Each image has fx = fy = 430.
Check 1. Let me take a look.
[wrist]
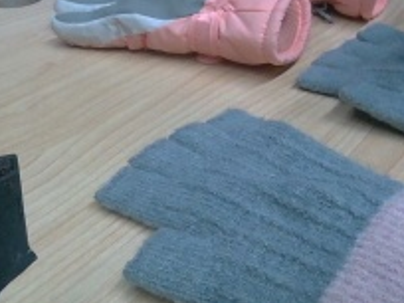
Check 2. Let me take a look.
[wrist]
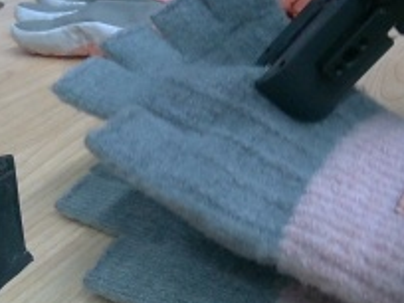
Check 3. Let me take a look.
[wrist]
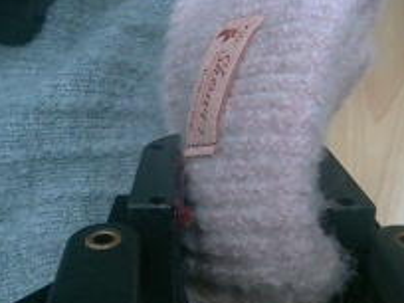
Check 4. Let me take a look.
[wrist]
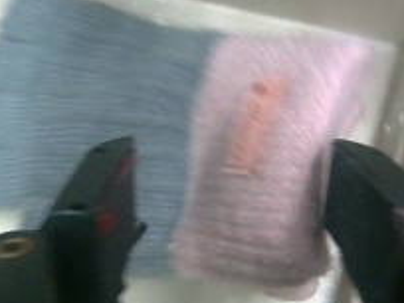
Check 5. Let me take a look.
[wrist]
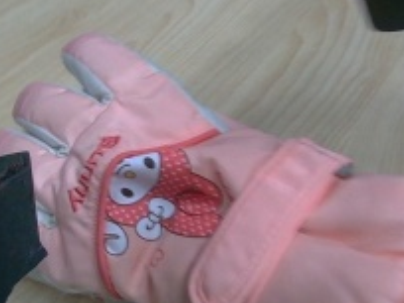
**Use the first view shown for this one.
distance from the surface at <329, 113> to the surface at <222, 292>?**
About 140 mm.

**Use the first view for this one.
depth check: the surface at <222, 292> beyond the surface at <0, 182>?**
Yes.

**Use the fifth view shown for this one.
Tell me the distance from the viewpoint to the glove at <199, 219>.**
About 151 mm.

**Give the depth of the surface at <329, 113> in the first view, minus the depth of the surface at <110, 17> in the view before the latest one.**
56 mm.

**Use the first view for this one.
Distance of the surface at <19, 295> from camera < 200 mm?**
Yes.

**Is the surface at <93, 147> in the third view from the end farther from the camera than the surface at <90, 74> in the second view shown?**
No.

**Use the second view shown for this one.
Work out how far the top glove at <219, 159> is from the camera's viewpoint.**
About 133 mm.

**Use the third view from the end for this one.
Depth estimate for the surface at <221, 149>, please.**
About 84 mm.

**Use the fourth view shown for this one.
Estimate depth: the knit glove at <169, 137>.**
About 163 mm.

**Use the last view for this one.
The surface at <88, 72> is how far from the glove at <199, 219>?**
About 87 mm.

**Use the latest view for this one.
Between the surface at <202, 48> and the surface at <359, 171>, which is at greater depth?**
The surface at <202, 48>.

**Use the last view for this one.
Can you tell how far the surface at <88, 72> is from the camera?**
About 192 mm.

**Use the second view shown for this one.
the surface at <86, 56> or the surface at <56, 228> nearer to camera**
The surface at <56, 228>.

